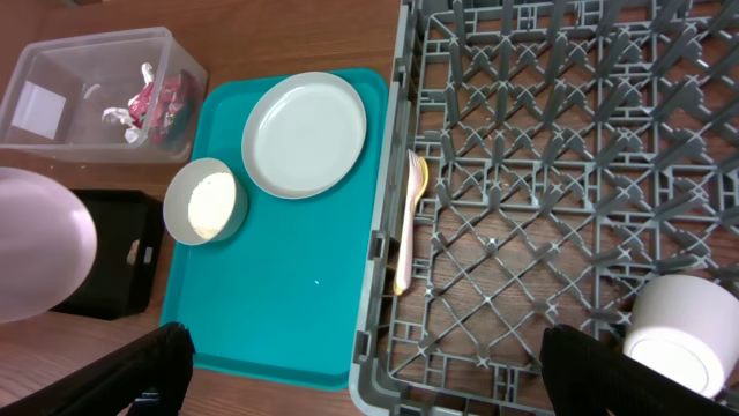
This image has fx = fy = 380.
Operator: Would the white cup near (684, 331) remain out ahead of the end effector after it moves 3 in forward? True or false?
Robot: True
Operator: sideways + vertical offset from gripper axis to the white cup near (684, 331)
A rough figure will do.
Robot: Right 22 cm; down 12 cm
